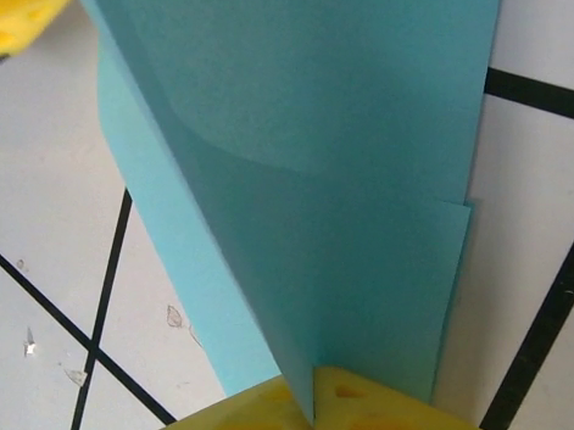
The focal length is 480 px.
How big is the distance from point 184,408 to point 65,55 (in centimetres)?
10.5

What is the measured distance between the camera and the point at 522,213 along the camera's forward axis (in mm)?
74

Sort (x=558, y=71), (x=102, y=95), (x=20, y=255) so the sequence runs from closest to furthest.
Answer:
(x=558, y=71)
(x=102, y=95)
(x=20, y=255)

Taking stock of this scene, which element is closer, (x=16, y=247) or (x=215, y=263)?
(x=215, y=263)

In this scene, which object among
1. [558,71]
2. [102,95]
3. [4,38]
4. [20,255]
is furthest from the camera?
[20,255]

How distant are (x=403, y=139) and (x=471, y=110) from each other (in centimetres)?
1.1

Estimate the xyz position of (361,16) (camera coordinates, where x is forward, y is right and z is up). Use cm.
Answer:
(7.8, 1.2, 3.2)

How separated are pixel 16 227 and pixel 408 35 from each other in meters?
0.144

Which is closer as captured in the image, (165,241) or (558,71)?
(558,71)

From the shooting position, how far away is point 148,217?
124mm

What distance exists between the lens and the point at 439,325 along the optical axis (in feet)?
0.266

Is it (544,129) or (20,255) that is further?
(20,255)

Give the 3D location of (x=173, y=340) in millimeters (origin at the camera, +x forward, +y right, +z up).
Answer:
(121, -28, -31)

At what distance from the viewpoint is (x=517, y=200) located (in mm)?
74

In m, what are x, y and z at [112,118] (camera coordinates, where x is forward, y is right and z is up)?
(0.129, -0.046, 0.026)

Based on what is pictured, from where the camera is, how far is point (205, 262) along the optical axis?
0.365 ft

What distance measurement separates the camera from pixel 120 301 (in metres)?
0.133

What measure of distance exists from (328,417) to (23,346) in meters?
0.134

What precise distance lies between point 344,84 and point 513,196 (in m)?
0.033

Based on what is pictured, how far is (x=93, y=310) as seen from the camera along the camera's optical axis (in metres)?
0.140

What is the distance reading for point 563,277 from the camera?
2.79 inches

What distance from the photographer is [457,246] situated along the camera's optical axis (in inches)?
3.09

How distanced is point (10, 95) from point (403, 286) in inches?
5.74
